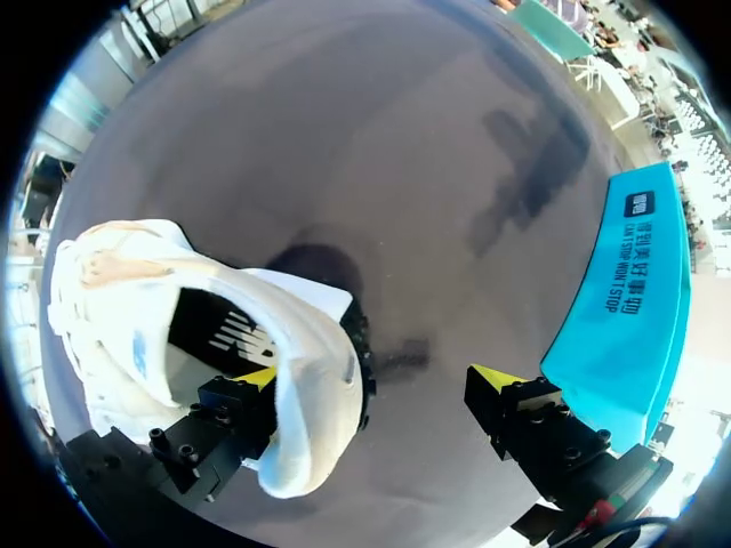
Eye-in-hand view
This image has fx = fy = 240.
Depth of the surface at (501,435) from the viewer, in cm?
about 6.4 centimetres
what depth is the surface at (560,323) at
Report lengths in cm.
about 20.8 centimetres
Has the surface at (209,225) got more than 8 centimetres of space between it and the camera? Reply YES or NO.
YES
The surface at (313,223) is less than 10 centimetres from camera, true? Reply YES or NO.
NO
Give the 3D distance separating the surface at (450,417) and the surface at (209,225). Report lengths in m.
about 0.252 metres
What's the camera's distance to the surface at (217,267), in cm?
about 7.9 centimetres
